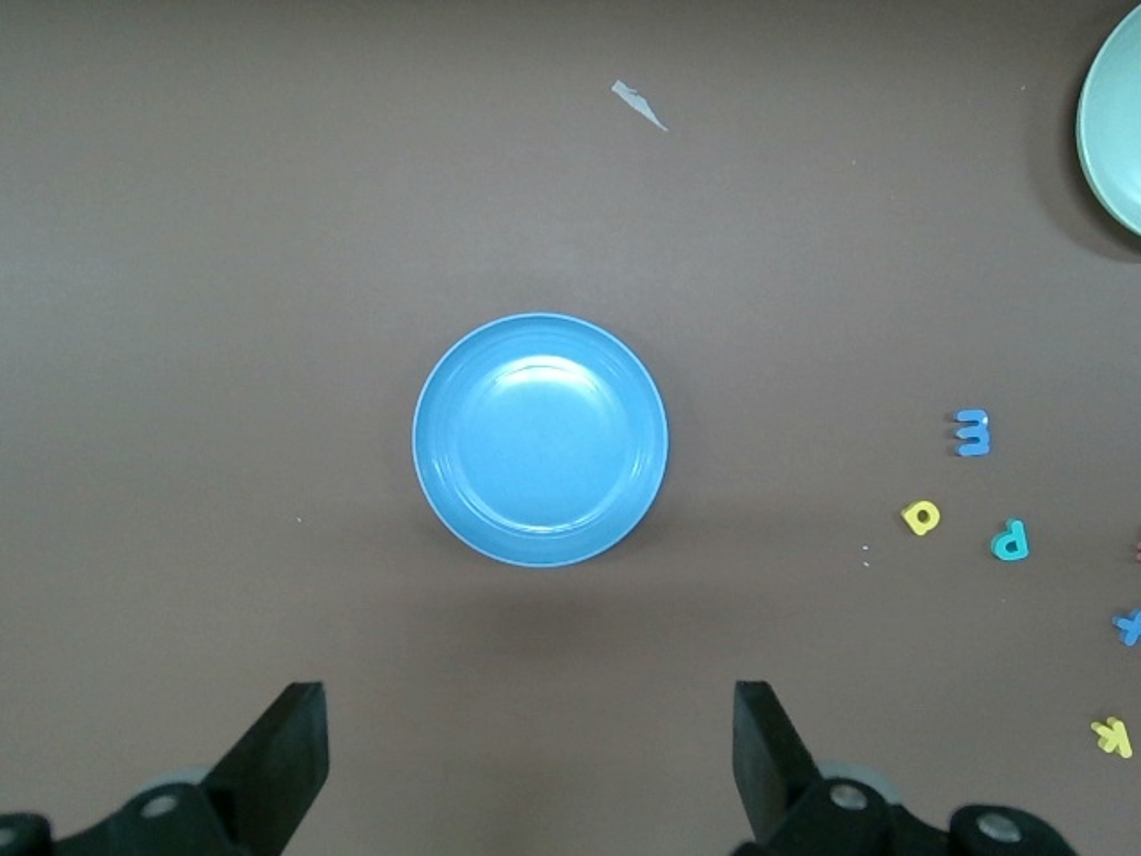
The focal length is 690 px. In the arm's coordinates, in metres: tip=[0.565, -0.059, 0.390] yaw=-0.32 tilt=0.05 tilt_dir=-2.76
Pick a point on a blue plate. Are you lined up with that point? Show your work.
Blue plate: at (541, 437)
Going straight down, the gripper lands at: (580, 456)
Error right in the picture: about -0.032 m
Error up in the picture: about 0.016 m
Picture right, in the arm's axes = (cos(yaw), sin(yaw)) = (cos(-0.32), sin(-0.32)) = (0.949, -0.315)
Picture up, in the arm's axes = (-sin(yaw), cos(yaw)) = (0.315, 0.949)
Move = error right * picture right + error up * picture up = -0.032 * (0.949, -0.315) + 0.016 * (0.315, 0.949) = (-0.025, 0.025) m
Goal = tip + move = (0.565, -0.059) + (-0.025, 0.025) = (0.540, -0.034) m
Length of the move = sqrt((-0.025)^2 + 0.025^2) = 0.035 m
Lined up (within 0.02 m)? 0.035 >= 0.02, so no
